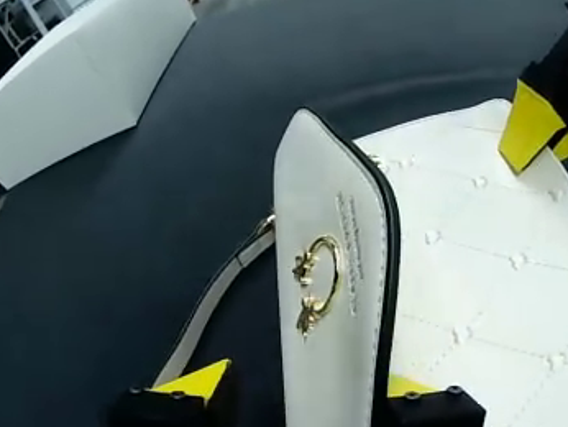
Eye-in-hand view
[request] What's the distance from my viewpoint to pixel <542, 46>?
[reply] 11.6 in
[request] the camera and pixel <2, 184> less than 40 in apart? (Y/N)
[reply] Y
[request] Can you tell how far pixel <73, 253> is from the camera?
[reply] 11.6 in
